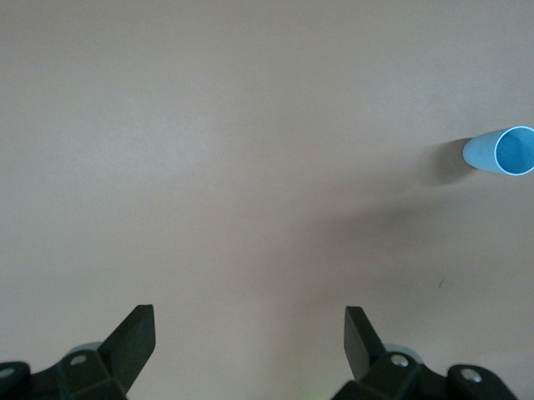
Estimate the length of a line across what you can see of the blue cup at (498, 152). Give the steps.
True size ≈ 6.7 cm
Opposite edges: (498, 130), (498, 172)
Size in the image = 172 - 130 = 42 px
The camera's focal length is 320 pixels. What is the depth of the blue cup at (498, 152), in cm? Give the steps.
Distance = focal length × true size / size in the image = 320 × 6.7 / 42 = 51.0 cm
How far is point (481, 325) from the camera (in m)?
0.656
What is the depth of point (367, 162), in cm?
60.2
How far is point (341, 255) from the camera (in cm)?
62.8
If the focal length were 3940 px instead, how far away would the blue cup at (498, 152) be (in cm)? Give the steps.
Distance = focal length × true size / size in the image = 3940 × 6.7 / 42 = 628.5 cm
